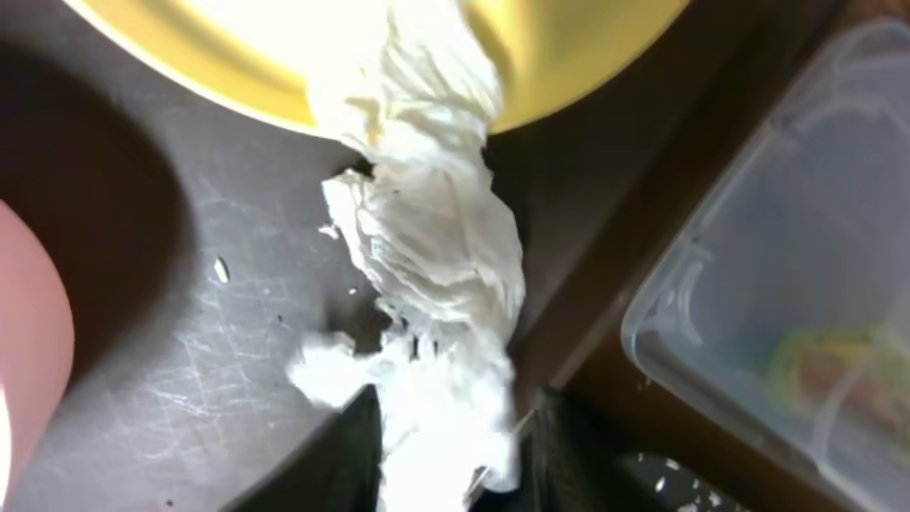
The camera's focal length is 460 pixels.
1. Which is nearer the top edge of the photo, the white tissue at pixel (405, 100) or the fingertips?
The white tissue at pixel (405, 100) is nearer the top of the photo than the fingertips.
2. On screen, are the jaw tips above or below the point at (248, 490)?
In the picture, the jaw tips are above the point at (248, 490).
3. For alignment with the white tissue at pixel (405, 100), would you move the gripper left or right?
With respect to the fingers, the white tissue at pixel (405, 100) is located on the left.
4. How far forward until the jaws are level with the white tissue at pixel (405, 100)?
The gripper's remaining advance to be level with the white tissue at pixel (405, 100) is 5 cm.
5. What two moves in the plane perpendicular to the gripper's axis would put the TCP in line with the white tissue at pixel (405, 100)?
The sideways and vertical offset from the gripper's axis to the white tissue at pixel (405, 100) is 1 cm left and 6 cm up.
